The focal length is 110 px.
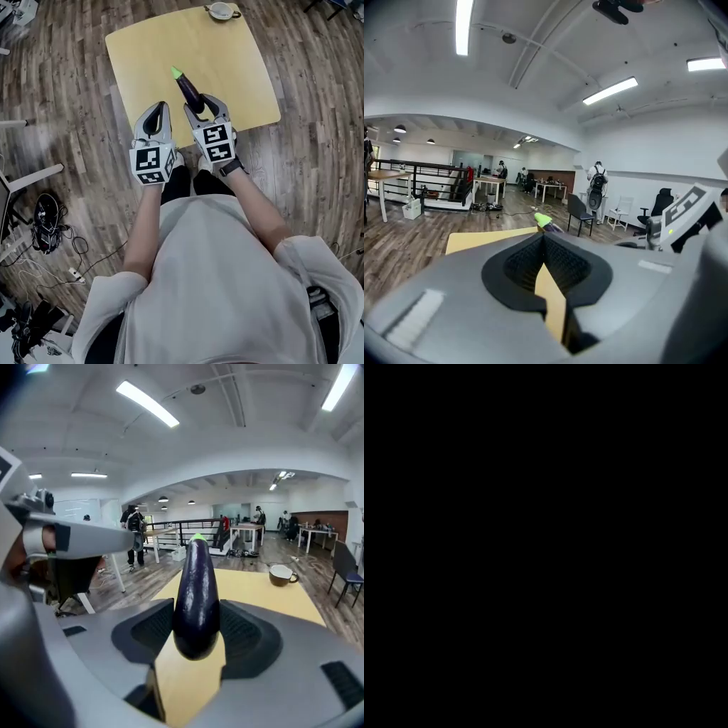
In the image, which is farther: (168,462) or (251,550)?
(168,462)

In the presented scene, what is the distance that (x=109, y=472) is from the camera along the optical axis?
4.014 metres

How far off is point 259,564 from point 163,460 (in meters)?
4.209

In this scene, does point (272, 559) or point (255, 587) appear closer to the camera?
point (255, 587)

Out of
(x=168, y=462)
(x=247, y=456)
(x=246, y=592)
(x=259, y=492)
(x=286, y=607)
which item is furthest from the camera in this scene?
(x=259, y=492)

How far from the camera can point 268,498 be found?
13.016ft

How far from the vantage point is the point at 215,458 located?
222.1 cm

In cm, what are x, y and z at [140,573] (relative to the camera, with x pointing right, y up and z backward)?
(-96.2, -62.1, -239.5)

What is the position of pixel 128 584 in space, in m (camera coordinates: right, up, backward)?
(-1.034, -0.723, -1.949)

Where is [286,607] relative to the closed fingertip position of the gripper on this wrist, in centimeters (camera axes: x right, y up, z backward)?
(32.5, -15.3, -11.8)

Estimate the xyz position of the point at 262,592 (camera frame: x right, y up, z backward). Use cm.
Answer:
(30.6, -18.3, -32.4)

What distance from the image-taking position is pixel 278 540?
3671mm

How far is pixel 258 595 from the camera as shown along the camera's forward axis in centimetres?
31.6

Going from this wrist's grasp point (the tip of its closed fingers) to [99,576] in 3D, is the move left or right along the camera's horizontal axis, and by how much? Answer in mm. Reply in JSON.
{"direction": "left", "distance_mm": 2004}

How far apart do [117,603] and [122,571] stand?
1.225 m

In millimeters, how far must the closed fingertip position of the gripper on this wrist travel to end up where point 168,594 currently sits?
345

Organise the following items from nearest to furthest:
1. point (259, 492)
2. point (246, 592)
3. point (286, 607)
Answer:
point (286, 607), point (246, 592), point (259, 492)

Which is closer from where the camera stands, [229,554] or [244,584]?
[244,584]

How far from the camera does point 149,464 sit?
3.403 metres

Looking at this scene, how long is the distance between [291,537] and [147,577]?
230.56 inches

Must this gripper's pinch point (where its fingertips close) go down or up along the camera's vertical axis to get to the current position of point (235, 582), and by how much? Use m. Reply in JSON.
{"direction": "down", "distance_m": 0.110}

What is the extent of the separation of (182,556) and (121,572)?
5.187 ft

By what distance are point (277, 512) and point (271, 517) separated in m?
0.384

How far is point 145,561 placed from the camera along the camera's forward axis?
10.162 ft

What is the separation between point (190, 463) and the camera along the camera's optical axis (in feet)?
8.563

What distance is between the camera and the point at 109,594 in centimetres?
159.4

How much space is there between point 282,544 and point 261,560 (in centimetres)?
230.4
